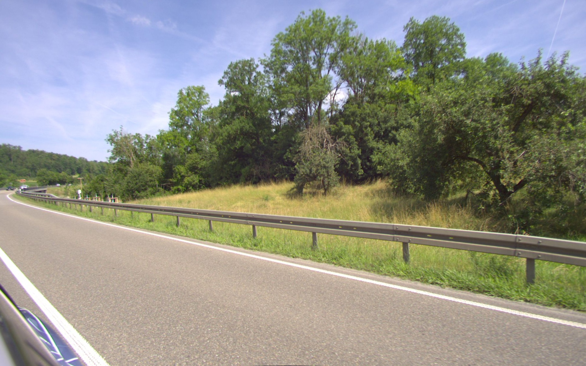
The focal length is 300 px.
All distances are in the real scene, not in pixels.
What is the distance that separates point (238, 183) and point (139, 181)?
26126 mm

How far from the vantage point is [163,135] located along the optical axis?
61.0m

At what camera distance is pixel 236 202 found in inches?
1284

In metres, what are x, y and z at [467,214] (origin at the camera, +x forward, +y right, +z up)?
(14.73, 8.64, -1.55)

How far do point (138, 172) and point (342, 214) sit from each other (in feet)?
190

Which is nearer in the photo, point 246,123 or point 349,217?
point 349,217

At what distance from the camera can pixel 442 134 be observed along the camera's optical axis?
53.4 ft

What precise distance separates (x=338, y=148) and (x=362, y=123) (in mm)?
4852

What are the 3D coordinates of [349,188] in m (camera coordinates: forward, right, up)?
(32.32, 6.53, -0.65)

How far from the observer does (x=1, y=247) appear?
319 inches

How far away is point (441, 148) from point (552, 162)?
5.31 m

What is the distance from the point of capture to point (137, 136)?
76004 mm

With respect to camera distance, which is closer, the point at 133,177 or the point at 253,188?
the point at 253,188

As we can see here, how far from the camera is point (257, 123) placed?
47.0 m

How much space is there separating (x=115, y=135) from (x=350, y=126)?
192ft

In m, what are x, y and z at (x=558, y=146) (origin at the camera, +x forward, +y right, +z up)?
(10.97, 9.73, 1.23)

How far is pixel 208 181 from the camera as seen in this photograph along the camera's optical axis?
5469 centimetres

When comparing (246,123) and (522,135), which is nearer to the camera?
(522,135)

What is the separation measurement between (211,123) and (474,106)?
5873cm

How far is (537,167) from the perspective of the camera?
10733mm

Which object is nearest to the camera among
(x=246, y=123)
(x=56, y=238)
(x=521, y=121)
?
(x=56, y=238)

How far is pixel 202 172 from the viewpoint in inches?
2476

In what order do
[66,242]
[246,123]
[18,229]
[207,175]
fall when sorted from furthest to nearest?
[207,175] → [246,123] → [18,229] → [66,242]
